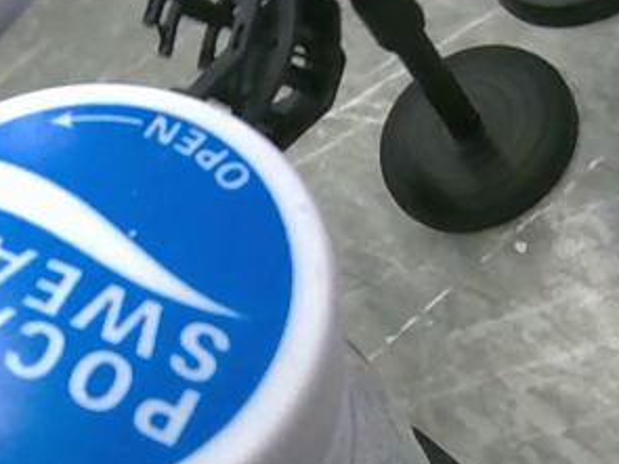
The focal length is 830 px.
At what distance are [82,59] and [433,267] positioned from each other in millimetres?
383

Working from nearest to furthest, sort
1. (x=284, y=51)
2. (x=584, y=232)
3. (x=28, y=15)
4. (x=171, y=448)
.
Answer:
1. (x=171, y=448)
2. (x=284, y=51)
3. (x=584, y=232)
4. (x=28, y=15)

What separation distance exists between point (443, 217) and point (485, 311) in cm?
5.9

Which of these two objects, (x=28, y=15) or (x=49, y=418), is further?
(x=28, y=15)

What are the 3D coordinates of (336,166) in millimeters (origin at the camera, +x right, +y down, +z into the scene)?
(16, -39, 523)

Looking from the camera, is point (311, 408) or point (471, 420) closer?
point (311, 408)

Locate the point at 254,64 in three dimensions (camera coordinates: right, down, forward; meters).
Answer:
(-0.022, -0.065, 0.333)

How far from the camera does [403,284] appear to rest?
468 mm

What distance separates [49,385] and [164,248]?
1.4cm

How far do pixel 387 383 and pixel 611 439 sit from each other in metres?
0.119

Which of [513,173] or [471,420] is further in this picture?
[513,173]

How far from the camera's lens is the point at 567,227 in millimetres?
435

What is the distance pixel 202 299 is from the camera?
6.3 cm

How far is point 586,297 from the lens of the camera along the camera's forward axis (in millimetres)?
416

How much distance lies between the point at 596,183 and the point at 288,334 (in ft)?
1.331

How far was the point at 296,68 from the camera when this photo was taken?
33.8 centimetres

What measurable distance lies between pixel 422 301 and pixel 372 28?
0.153 m

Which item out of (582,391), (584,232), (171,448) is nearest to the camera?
(171,448)

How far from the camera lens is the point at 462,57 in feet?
1.616

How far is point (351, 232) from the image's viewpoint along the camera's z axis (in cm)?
49.9

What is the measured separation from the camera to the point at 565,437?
391 millimetres

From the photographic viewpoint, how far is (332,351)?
6.4 cm

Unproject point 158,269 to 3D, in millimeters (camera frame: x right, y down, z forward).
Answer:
(-12, 3, 64)
